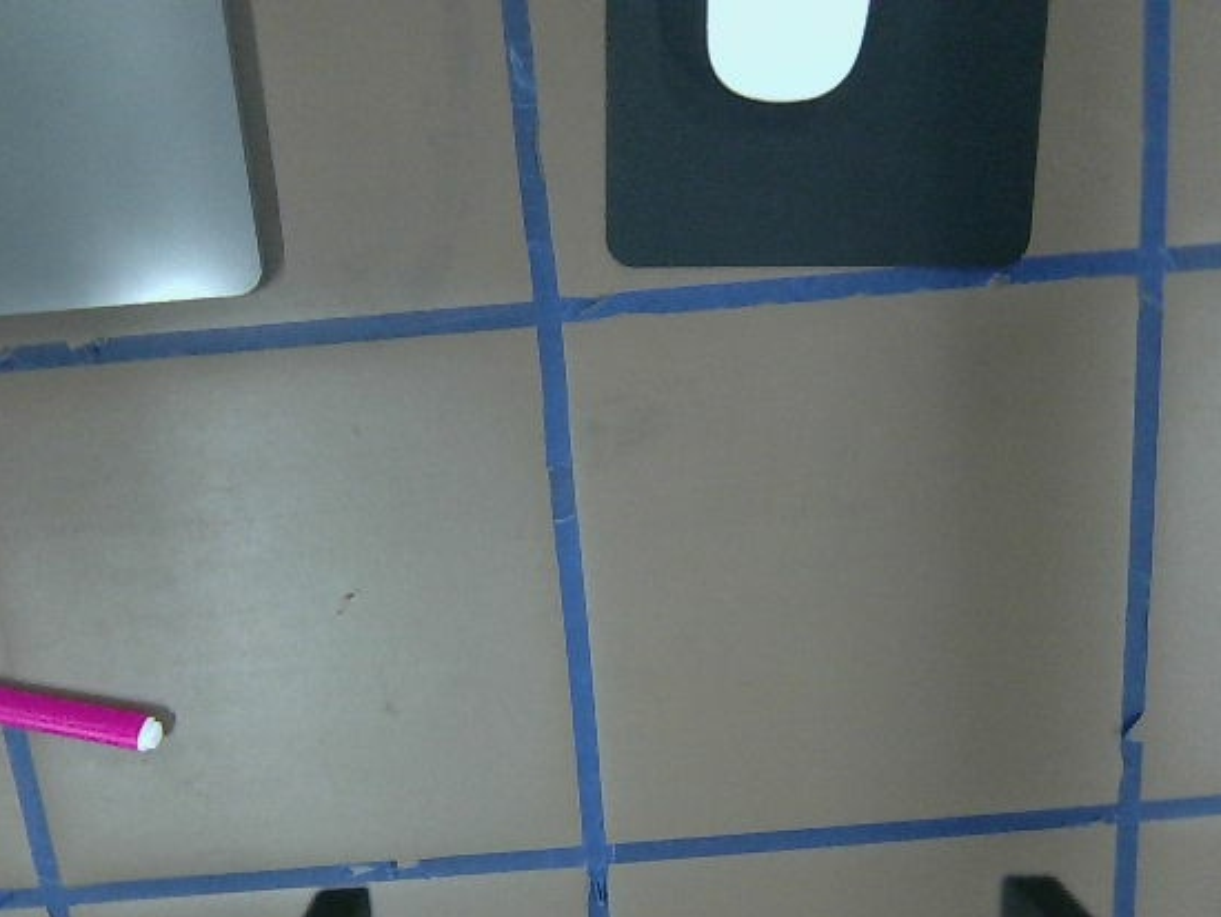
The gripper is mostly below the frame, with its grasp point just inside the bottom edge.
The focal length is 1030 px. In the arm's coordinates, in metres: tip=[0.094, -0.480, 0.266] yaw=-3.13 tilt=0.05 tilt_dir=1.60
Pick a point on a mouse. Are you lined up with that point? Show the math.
Mouse: at (773, 49)
Spot straight below the gripper: (633, 566)
Error right in the image: about 0.054 m
Error up in the image: about 0.194 m
Image right, in the arm's axes = (cos(yaw), sin(yaw)) = (cos(-3.13), sin(-3.13)) = (-1.000, -0.012)
Image up, in the arm's axes = (-sin(yaw), cos(yaw)) = (0.012, -1.000)
Move = error right * image right + error up * image up = 0.054 * (-1.000, -0.012) + 0.194 * (0.012, -1.000) = (-0.052, -0.195) m
New position = tip + move = (0.094, -0.480) + (-0.052, -0.195) = (0.042, -0.675) m
Length of the move = sqrt((-0.052)^2 + (-0.195)^2) = 0.202 m
Lined up (within 0.02 m)? 0.202 >= 0.02, so no
